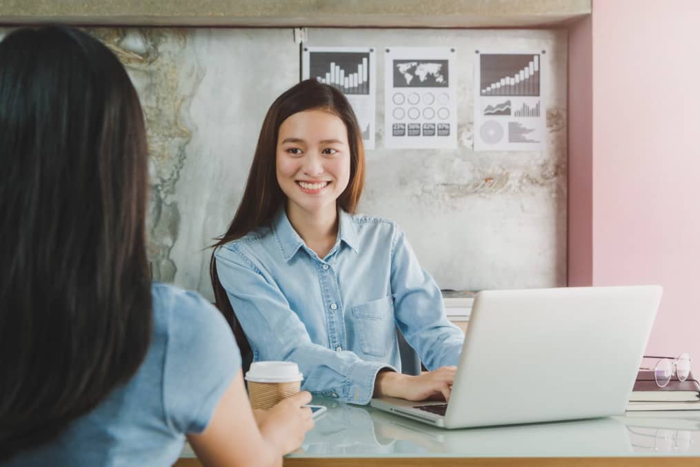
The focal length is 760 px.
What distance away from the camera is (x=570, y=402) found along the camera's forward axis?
1.17m

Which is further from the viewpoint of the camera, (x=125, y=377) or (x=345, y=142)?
(x=345, y=142)

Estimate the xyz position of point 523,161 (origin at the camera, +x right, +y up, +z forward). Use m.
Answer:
(0.74, 0.31, 3.23)

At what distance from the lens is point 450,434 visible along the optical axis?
1.10m

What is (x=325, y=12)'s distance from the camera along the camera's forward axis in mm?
3010

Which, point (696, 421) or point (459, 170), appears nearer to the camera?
point (696, 421)

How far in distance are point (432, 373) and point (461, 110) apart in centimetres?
210

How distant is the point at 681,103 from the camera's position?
3018 millimetres

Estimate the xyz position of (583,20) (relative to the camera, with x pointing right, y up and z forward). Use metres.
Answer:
(0.95, 0.87, 3.09)

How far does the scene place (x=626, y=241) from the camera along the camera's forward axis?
3.02 meters

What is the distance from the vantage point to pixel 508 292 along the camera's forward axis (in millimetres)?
1050

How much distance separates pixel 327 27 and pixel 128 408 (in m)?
2.66

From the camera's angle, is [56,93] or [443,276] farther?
[443,276]

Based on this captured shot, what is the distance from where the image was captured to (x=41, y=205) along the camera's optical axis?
698 mm

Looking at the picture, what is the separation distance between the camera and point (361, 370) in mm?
1383

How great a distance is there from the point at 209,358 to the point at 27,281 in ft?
0.61

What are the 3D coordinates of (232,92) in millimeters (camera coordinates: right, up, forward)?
(-491, 592, 3182)

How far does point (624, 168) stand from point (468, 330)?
221cm

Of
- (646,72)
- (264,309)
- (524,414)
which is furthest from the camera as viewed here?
(646,72)

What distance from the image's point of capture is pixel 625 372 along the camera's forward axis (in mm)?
1190

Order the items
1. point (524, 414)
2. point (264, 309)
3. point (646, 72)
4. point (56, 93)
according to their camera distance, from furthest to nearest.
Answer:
point (646, 72) > point (264, 309) > point (524, 414) > point (56, 93)

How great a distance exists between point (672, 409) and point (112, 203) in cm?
104

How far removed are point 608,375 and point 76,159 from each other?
0.86 m
